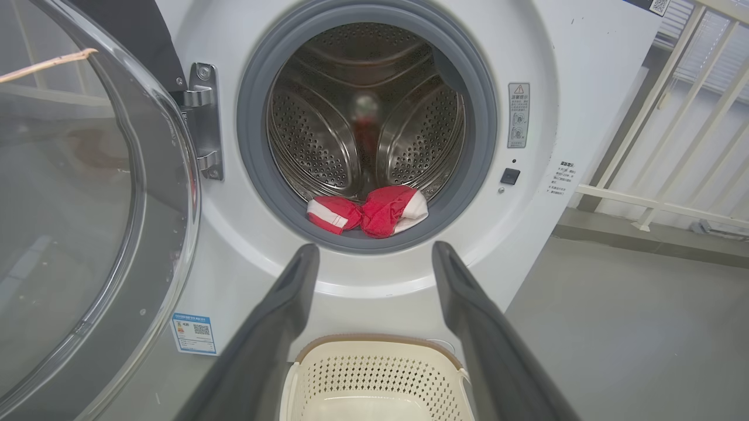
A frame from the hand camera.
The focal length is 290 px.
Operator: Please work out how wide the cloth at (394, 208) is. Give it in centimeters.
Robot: Just about 11.2 cm.
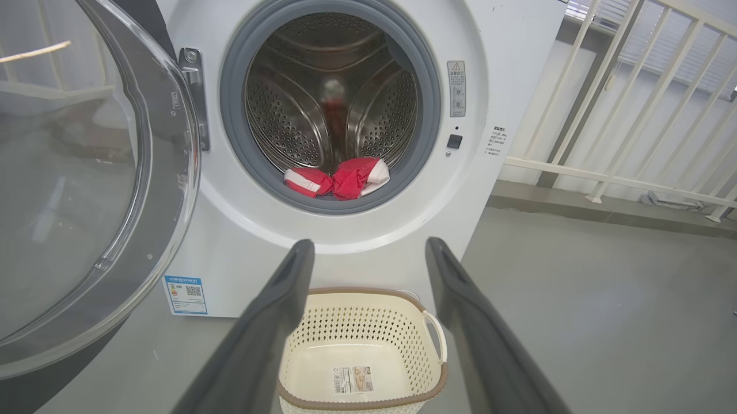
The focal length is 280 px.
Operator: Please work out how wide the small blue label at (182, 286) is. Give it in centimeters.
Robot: Just about 7.2 cm.
